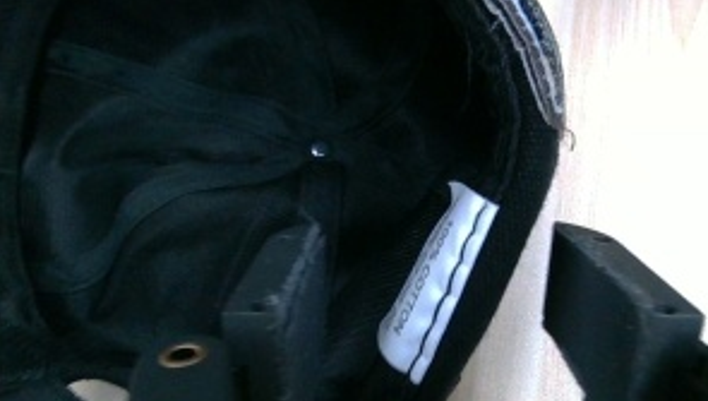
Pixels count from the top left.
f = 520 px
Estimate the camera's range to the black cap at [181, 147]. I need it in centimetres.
approx. 19.6 centimetres
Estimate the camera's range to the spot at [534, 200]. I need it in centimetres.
approx. 9.5 centimetres
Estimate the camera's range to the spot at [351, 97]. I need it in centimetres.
approx. 19.4 centimetres
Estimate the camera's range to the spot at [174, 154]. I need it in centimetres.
approx. 19.6 centimetres
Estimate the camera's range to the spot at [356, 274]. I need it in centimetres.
approx. 17.7 centimetres
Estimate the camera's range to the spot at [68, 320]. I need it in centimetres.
approx. 17.7 centimetres
